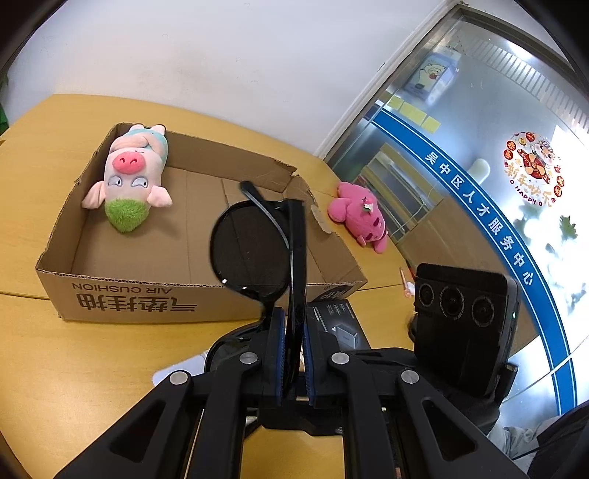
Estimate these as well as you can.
Guess how far the point at (257,251) is from the lens.
Maybe 0.117 m.
depth of the surface at (119,348)
0.176 m.
How far back from the lens is the pig toy at (129,176)?
About 0.222 m from the camera.
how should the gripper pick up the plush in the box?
Gentle squeeze around its soft body
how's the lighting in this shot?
Bright and clear, indoors
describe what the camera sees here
A black gripper in front of a wooden table holding an open cardboard box with a pig plush inside, a pink plush outside it, and a glass partition with a blue strip on the right.
depth from camera for the cardboard box at (147,294)
Estimated at 0.171 m.
